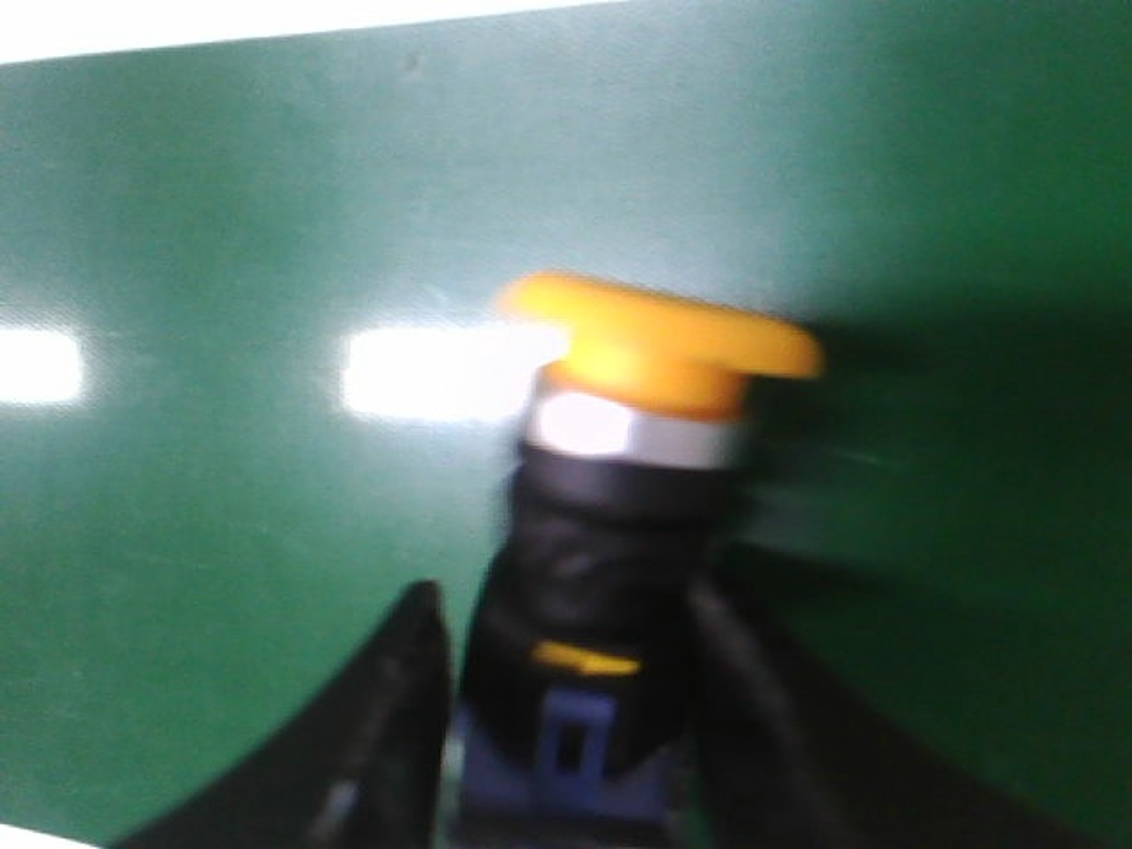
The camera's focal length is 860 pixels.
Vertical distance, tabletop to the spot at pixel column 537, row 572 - 36 mm
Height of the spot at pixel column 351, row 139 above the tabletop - 0 mm
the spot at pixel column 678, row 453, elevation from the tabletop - 34 mm
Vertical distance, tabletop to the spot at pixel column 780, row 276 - 0 mm
